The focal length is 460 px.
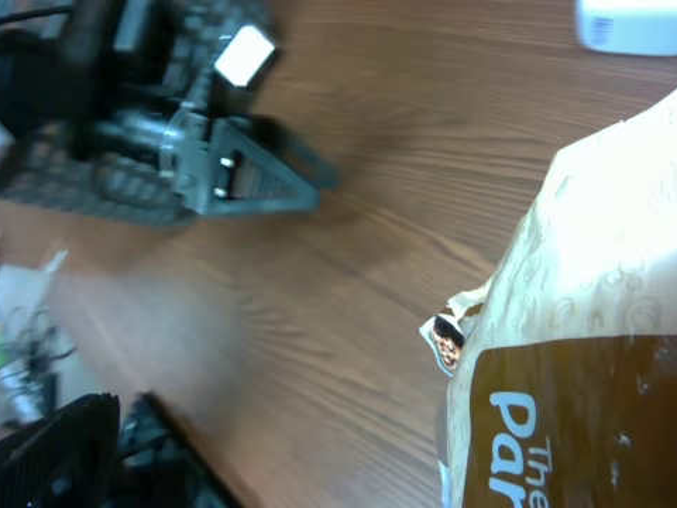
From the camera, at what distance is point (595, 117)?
402 millimetres

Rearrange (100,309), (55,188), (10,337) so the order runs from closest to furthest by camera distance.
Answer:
(55,188) < (100,309) < (10,337)

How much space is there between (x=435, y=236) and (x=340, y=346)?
15.4 centimetres

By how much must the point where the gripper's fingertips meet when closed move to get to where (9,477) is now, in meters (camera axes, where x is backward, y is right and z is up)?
(0.029, -0.047, 0.002)

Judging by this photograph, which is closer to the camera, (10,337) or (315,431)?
(315,431)

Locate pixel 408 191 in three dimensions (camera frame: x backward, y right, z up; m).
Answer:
(-0.491, 0.075, 0.067)

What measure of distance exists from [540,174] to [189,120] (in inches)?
12.11

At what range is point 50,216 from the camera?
923mm

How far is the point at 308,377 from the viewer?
20.00 inches

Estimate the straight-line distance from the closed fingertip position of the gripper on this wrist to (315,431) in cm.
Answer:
42.3

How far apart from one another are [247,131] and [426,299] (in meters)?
0.241

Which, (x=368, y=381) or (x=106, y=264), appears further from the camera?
(x=106, y=264)

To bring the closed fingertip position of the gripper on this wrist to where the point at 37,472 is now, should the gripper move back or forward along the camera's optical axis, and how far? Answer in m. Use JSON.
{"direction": "back", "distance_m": 0.024}

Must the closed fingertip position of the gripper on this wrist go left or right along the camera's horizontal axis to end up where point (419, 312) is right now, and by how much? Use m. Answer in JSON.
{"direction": "right", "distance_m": 0.080}

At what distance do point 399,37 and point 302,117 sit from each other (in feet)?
0.515

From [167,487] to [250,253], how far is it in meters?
0.290

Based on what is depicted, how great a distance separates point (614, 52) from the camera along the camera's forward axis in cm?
40.7

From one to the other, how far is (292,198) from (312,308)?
0.238 metres

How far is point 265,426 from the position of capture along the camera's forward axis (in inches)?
20.66

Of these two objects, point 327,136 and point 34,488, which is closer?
point 34,488

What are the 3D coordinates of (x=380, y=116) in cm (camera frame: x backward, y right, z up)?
(-53.5, 4.9, 16.1)

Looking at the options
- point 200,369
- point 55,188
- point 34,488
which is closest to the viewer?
point 34,488

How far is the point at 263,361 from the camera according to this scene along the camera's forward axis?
0.549 metres

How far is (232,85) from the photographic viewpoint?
12.86 inches

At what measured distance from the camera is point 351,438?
1.516 feet

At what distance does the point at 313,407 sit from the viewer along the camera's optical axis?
49.6 centimetres

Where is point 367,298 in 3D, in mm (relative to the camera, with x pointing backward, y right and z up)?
(-489, 31, -47)
